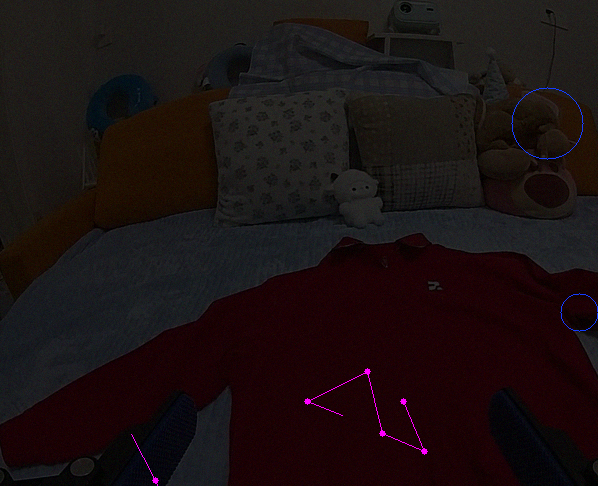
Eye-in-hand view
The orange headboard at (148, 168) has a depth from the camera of 1.157 m.
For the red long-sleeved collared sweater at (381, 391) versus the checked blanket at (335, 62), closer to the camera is the red long-sleeved collared sweater.
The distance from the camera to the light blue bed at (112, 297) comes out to 0.762 m.
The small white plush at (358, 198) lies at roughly 0.968 m from the camera.
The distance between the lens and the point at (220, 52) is 1.318 m.
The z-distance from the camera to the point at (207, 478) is 0.343 m.
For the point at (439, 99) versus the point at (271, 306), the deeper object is the point at (439, 99).
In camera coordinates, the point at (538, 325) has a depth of 0.453 m.
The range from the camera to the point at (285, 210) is 1.026 m.
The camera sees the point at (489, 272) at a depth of 0.609 m.
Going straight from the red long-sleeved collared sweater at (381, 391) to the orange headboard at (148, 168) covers 1.067 m.
